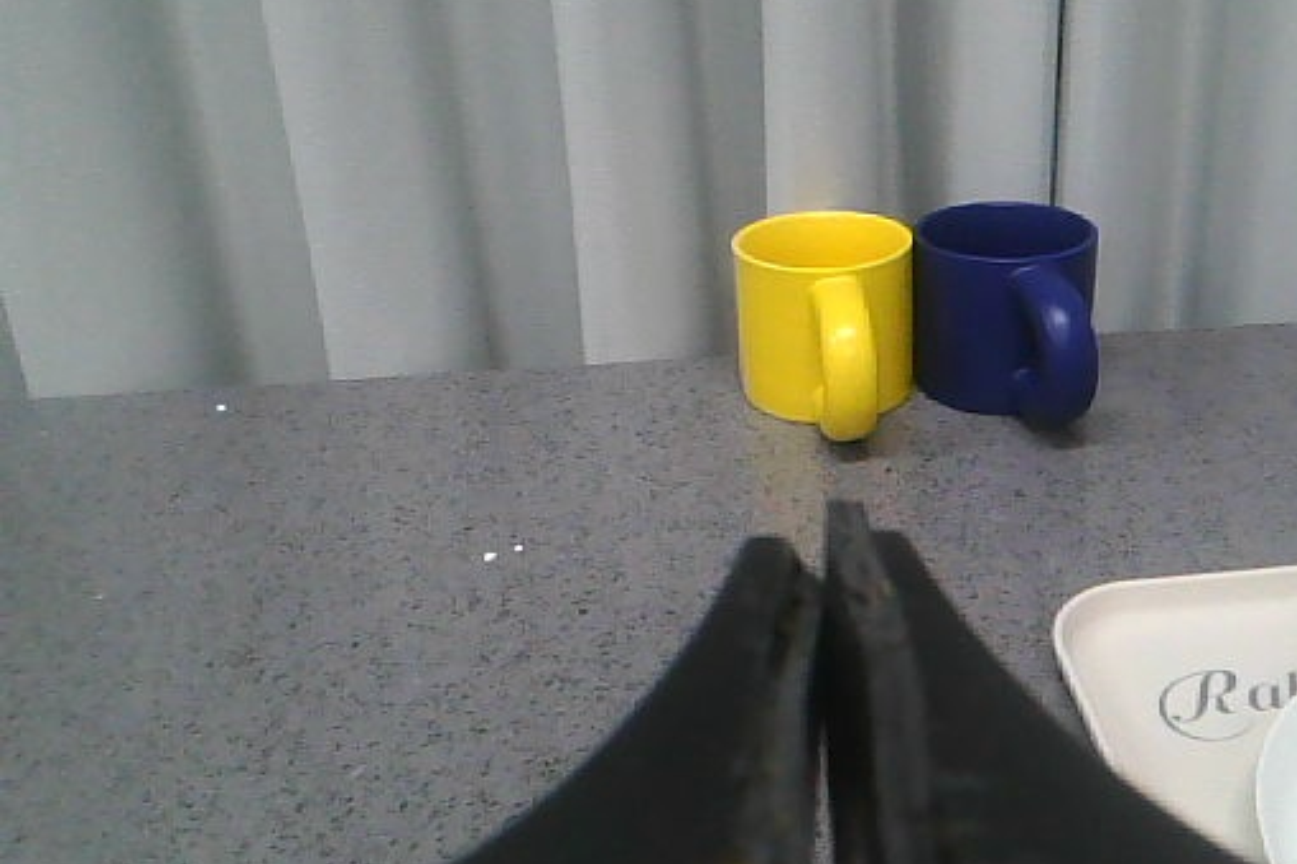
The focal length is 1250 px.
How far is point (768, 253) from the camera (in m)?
0.629
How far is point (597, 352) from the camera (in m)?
0.679
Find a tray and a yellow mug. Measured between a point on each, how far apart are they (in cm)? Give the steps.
Tray: pixel (1181, 669), depth ≈ 42.4 cm
Yellow mug: pixel (824, 276), depth ≈ 56.9 cm
Offset in the image plane ≈ 18.4 cm
Depth offset = 56.9 - 42.4 = 14.5 cm
Distance = √(offset in the image plane² + depth offset²) = √(18.4² + 14.5²) = 23.4 cm
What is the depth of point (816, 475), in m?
0.556
